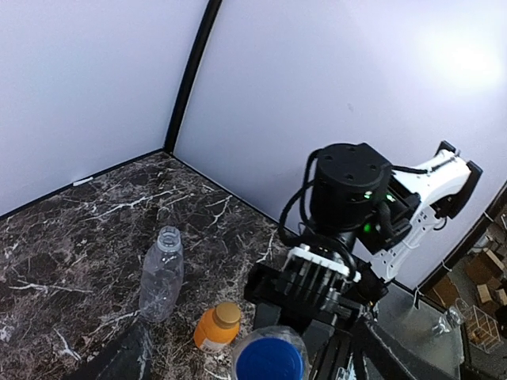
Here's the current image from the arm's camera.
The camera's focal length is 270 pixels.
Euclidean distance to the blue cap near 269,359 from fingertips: 25 mm
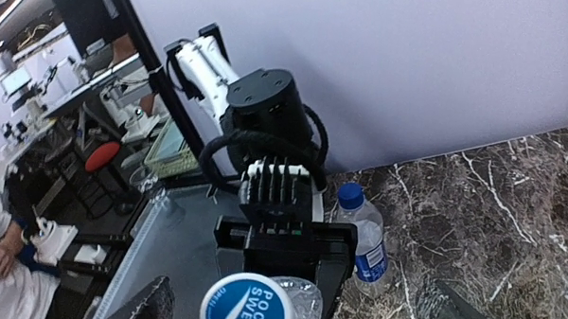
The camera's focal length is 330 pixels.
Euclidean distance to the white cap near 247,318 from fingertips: 17 mm
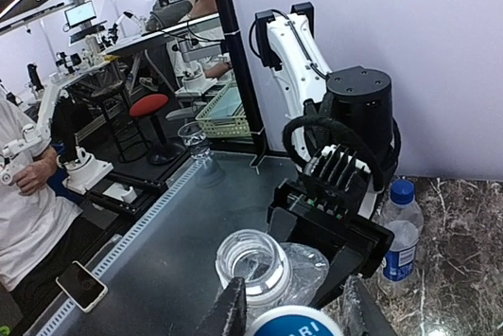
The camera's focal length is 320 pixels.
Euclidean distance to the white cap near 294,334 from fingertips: 16 mm
